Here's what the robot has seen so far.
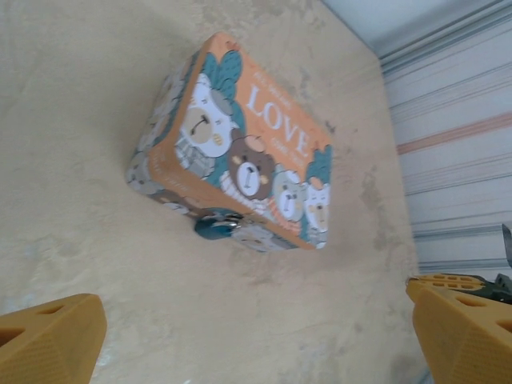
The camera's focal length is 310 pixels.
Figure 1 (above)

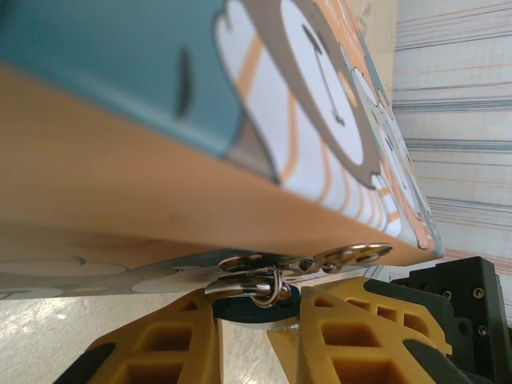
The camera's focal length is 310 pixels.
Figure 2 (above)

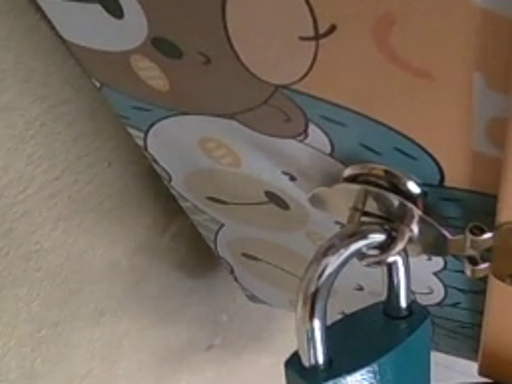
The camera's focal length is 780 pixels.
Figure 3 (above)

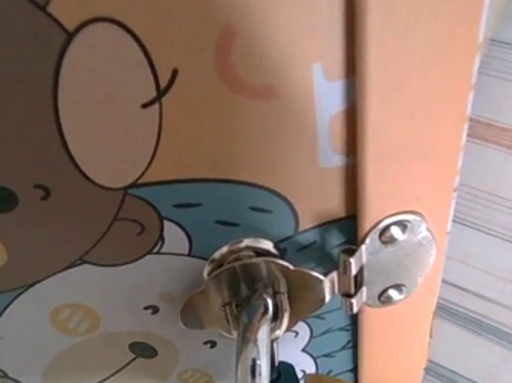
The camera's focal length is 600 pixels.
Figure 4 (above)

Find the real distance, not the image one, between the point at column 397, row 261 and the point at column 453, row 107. 1.1 inches
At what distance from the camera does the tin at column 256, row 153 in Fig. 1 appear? 9.7 inches
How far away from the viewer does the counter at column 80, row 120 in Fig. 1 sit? 8.9 inches
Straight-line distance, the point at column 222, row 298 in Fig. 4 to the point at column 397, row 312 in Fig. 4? 1.3 inches
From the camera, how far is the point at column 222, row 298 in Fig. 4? 3.4 inches
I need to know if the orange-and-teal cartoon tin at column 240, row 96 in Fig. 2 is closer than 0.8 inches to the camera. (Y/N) N
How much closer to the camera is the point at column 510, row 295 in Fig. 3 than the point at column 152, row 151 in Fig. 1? 4.0 inches
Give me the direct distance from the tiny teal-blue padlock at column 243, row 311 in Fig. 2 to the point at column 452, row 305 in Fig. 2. 4.6 inches
